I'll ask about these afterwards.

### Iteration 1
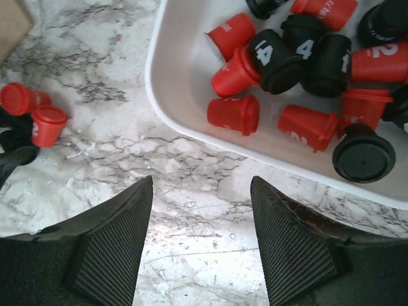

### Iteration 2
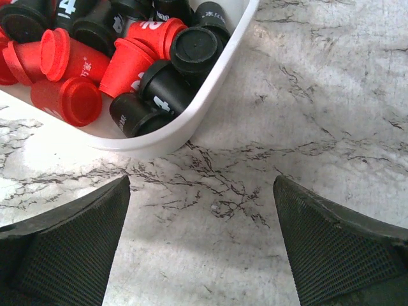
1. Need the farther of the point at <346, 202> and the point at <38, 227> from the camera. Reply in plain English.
That's the point at <346, 202>.
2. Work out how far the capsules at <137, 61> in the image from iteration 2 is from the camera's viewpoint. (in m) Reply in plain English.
It's about 0.181 meters away.
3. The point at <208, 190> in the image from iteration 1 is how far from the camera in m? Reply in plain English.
Roughly 0.264 meters.
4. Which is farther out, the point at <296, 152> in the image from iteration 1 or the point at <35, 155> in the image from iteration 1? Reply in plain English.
My answer is the point at <35, 155> in the image from iteration 1.
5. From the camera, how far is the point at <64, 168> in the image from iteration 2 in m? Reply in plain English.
Maybe 0.193 meters.
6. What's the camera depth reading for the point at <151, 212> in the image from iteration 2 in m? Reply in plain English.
About 0.181 meters.
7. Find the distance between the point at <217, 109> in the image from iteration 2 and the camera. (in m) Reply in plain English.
0.202 meters from the camera.
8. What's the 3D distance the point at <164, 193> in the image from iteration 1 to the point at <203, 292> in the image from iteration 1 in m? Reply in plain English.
They're about 0.119 meters apart.
